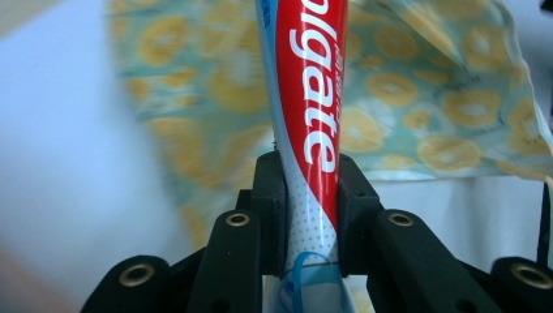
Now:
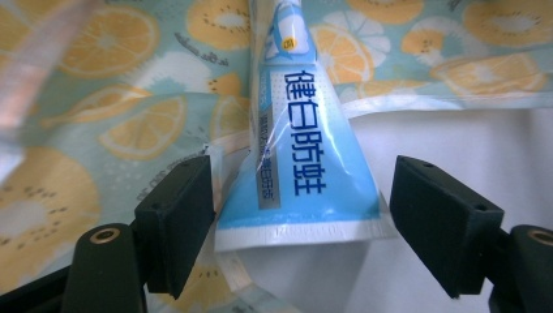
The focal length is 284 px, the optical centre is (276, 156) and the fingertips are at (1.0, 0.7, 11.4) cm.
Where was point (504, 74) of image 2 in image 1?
[459, 157]
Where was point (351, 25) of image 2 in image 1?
[371, 107]
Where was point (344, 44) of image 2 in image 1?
[365, 121]
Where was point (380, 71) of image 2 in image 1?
[387, 140]
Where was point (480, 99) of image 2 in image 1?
[445, 172]
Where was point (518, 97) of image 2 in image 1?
[467, 170]
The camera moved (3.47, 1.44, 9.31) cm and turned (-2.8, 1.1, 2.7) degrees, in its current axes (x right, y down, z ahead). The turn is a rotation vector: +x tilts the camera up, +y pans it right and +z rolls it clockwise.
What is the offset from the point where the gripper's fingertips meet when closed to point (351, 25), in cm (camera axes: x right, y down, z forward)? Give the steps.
In image 1: (371, 107)
Lens distortion: small
Without the rotation = (371, 107) rotated by (2.8, -1.1, -2.7) degrees = (363, 89)
Disparity in y = 89 - 25 = 64 px
Pixels from centre = 89 - 156 = -67 px
Depth = (focal length * move down - pixels from centre * move ahead) / disparity = (284 * 1.44 - (-67) * 9.31) / 64 = (408.96 - (-623.77)) / 64 = 1032.73 / 64 = 16.1 cm
Right of the camera = (x - centre x) * depth / focal length = (351 - 276) * 16.1 / 284 = 4.3 cm
Down from the camera = (y - centre y) * depth / focal length = (25 - 156) * 16.1 / 284 = -7.4 cm
From the fingertips = (right, down, depth) - fingertips = (4.3, -7.4, 16.1) - (1.0, 0.7, 11.4) = (3.3, -8.1, 4.7) cm
Between the fingers? no
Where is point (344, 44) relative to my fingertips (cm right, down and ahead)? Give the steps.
In image 1: (365, 121)
Lens distortion: small
Without the rotation = (365, 121) rotated by (2.8, -1.1, -2.7) degrees = (358, 103)
Disparity in y = 103 - 44 = 59 px
Pixels from centre = 103 - 156 = -53 px
Depth = (focal length * move down - pixels from centre * move ahead) / disparity = (284 * 1.44 - (-53) * 9.31) / 59 = (408.96 - (-493.43)) / 59 = 902.39 / 59 = 15.3 cm
Right of the camera = (x - centre x) * depth / focal length = (344 - 276) * 15.3 / 284 = 3.7 cm
Down from the camera = (y - centre y) * depth / focal length = (44 - 156) * 15.3 / 284 = -6.0 cm
From the fingertips = (right, down, depth) - fingertips = (3.7, -6.0, 15.3) - (1.0, 0.7, 11.4) = (2.7, -6.7, 3.9) cm
Between the fingers? no
